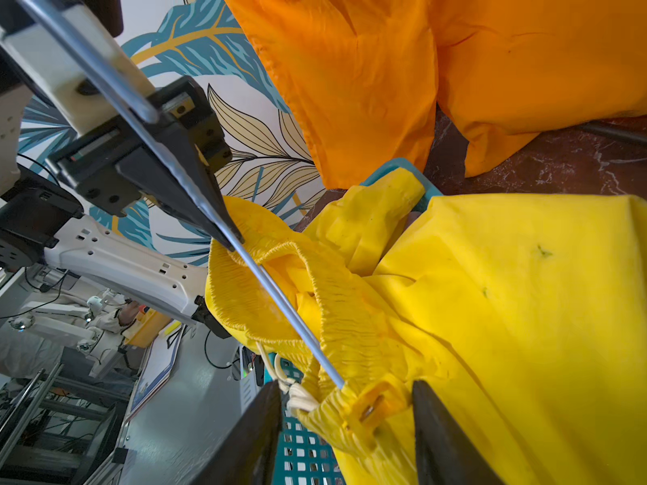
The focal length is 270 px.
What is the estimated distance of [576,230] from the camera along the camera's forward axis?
12.1 centimetres

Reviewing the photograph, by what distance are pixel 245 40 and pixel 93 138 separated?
55.3cm

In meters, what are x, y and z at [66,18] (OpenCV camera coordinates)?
(-0.095, -0.078, 0.108)

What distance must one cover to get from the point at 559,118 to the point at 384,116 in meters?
0.24

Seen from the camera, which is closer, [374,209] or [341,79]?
[374,209]

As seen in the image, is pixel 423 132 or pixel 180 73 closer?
pixel 423 132

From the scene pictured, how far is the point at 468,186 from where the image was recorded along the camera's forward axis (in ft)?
1.26

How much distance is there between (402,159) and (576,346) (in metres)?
0.28

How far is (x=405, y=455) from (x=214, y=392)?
0.55 meters

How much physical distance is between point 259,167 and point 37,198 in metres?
0.42

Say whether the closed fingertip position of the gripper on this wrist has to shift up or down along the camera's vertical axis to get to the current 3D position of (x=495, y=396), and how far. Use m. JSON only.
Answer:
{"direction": "down", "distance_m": 0.021}

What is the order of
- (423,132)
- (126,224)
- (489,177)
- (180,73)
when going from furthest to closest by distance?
(126,224) → (180,73) → (423,132) → (489,177)

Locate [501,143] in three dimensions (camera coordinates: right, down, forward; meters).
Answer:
(0.242, -0.126, 0.352)

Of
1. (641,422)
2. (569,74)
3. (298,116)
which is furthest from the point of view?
(298,116)

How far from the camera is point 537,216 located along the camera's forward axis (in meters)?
0.14

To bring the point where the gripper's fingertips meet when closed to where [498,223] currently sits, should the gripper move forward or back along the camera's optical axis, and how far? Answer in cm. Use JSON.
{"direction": "forward", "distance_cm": 5.5}

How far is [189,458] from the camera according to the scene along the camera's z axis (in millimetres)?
500

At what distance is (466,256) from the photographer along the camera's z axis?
156 millimetres

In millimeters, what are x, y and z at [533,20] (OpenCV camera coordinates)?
(220, -216, 266)

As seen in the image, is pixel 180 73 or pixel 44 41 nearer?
pixel 44 41

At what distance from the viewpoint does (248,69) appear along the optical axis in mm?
625

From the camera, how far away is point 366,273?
29.0 centimetres

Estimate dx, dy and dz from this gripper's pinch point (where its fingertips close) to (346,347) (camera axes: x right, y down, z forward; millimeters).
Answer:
(5, 1, 45)

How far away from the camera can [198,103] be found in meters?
0.20

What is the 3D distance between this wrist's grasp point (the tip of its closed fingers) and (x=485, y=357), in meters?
0.09

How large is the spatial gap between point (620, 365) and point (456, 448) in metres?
0.09

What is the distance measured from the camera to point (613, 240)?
110 mm
